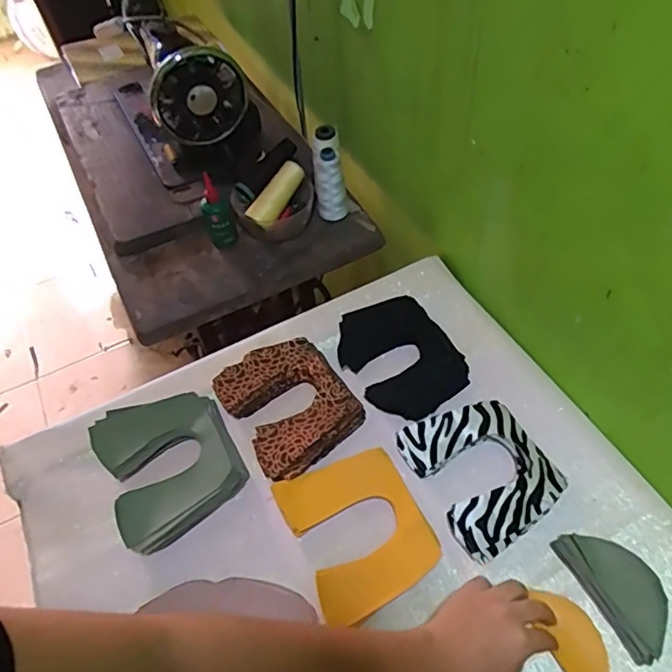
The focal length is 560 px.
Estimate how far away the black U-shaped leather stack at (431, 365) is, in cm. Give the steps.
Edge pixels: (357, 309), (436, 410)
Physical size ~ 15.7 cm
Size in pixels = sqrt((436 - 357)**2 + (410 - 309)**2) = 128 px
Distance = focal length * physical size / size in pixels = 560 * 15.7 / 128 = 68.7 cm
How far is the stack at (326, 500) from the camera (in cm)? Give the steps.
Edge pixels: (332, 463), (391, 602)
Physical size ~ 15.1 cm
Size in pixels = sqrt((391 - 332)**2 + (602 - 463)**2) = 151 px
Distance = focal length * physical size / size in pixels = 560 * 15.1 / 151 = 56.0 cm
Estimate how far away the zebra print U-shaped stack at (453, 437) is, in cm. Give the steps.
Edge pixels: (411, 421), (510, 545)
Physical size ~ 16.7 cm
Size in pixels = sqrt((510 - 411)**2 + (545 - 421)**2) = 159 px
Distance = focal length * physical size / size in pixels = 560 * 16.7 / 159 = 58.8 cm
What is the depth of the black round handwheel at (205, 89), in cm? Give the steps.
Edge pixels: (199, 45), (199, 146)
Physical size ~ 14.3 cm
Size in pixels = 146 - 45 = 101 px
Distance = focal length * physical size / size in pixels = 560 * 14.3 / 101 = 79.3 cm
